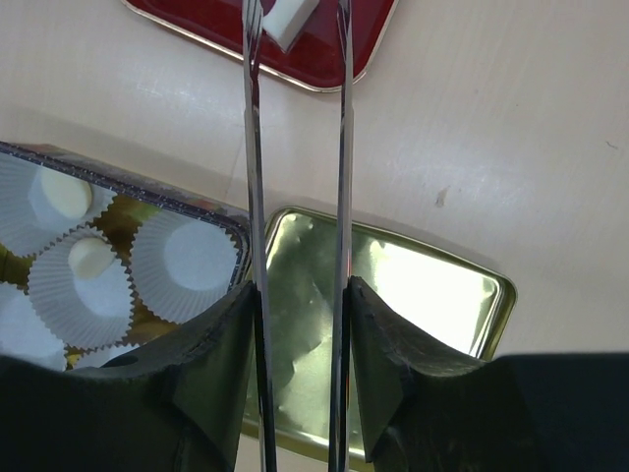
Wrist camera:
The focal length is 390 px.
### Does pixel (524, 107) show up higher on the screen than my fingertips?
yes

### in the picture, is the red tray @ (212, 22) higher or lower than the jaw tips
higher

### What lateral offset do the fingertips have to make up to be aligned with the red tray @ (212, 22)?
0.059 m left

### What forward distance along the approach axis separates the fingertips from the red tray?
0.180 m

